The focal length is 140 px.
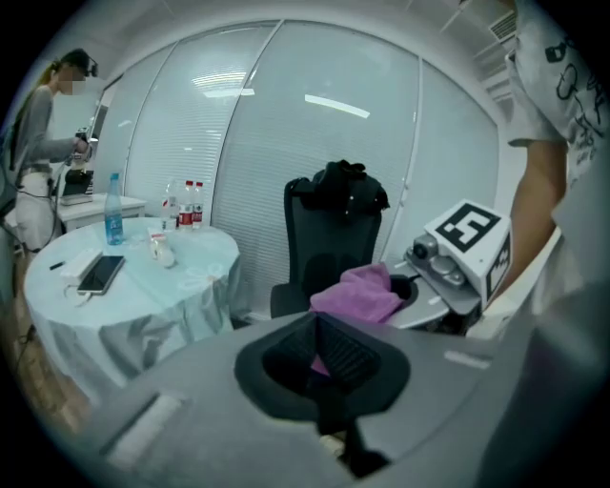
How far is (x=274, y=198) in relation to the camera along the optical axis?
0.762 meters

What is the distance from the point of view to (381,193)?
1.896ft

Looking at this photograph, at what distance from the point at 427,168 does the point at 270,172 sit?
0.991 meters

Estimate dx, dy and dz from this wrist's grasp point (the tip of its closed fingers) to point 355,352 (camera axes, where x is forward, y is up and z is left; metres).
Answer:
(-0.045, -0.006, -0.017)

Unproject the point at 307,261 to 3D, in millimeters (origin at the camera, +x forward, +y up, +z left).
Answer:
(584, -79, 14)

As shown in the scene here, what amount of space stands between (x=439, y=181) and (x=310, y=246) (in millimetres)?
1002

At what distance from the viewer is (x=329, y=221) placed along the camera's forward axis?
2.003 feet

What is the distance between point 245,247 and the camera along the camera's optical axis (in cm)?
83.0

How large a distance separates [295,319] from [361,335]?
4.7cm

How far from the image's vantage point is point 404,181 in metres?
0.748

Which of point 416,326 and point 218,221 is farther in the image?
point 218,221

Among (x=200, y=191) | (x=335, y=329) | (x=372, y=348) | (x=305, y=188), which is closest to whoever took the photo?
(x=372, y=348)

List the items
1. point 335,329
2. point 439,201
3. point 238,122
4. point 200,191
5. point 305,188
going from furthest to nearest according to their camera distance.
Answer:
point 439,201 > point 238,122 > point 200,191 > point 305,188 > point 335,329

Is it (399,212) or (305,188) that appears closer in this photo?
(305,188)

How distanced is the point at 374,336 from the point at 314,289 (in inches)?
21.48

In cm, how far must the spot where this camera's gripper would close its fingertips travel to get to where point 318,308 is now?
2.7

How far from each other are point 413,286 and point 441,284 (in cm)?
2.9

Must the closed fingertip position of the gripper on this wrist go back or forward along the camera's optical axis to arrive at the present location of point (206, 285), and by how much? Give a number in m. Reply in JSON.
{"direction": "forward", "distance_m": 0.173}

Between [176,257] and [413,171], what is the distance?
1199mm

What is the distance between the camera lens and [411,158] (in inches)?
27.73

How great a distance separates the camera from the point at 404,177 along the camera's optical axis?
2.436 ft

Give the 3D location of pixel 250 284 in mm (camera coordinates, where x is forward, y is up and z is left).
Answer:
(901, -284, 406)

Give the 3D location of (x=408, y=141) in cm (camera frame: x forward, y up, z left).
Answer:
(67.9, 62.6, -60.4)

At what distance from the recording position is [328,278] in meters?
0.620

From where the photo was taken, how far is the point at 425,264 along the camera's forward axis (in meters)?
0.131

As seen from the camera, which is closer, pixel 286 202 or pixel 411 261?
pixel 411 261

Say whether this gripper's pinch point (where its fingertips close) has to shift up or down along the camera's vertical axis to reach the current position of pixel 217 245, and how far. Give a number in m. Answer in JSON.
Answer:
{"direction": "up", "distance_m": 0.041}
